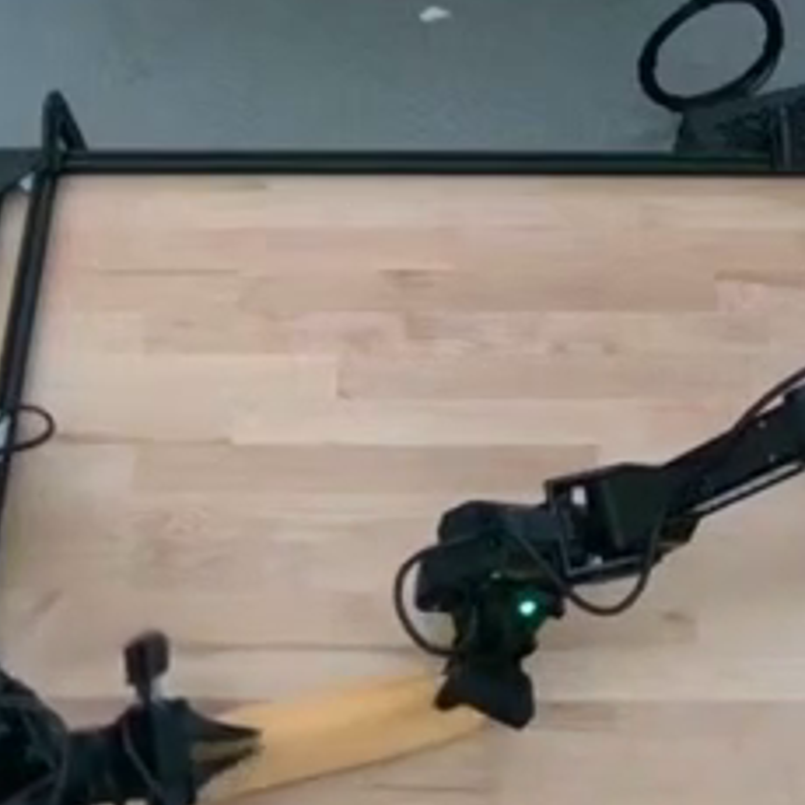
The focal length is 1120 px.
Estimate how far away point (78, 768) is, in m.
0.798
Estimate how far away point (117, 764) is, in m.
0.803
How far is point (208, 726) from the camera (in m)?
0.872
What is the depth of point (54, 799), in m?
0.761
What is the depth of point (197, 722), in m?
0.863
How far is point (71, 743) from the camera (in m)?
0.807
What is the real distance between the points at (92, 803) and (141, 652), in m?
0.111
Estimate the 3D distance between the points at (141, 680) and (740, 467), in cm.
47.5
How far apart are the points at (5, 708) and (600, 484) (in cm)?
44.3
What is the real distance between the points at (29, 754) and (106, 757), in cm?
5.4
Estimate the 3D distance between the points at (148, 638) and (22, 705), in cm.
12.3
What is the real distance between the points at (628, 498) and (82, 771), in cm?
44.0
